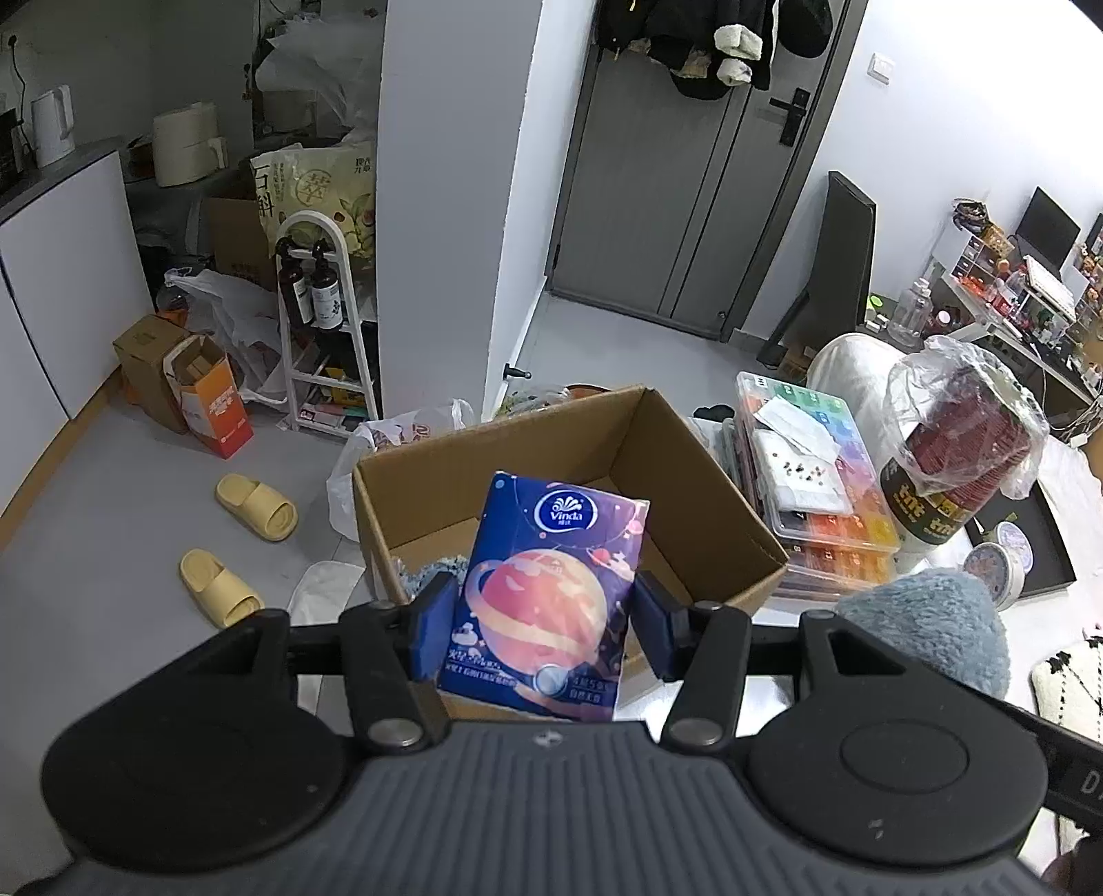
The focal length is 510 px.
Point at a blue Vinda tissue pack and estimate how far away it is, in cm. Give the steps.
Location: (542, 611)
Edge pixels: (465, 582), (627, 613)
Size in the image = √((627 − 465)² + (613 − 582)²) = 165 px
True size ≈ 4.6 cm
Depth = focal length × true size ÷ size in the image = 510 × 4.6 ÷ 165 = 14.2 cm
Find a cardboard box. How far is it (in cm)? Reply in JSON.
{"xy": [208, 396], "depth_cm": 102.0}
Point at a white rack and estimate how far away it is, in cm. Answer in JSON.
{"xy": [338, 259], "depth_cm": 87.1}
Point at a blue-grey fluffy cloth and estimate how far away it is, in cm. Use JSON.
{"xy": [939, 617], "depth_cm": 13.4}
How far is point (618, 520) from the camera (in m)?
0.15
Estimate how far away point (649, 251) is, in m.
1.73
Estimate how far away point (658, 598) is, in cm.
12.2
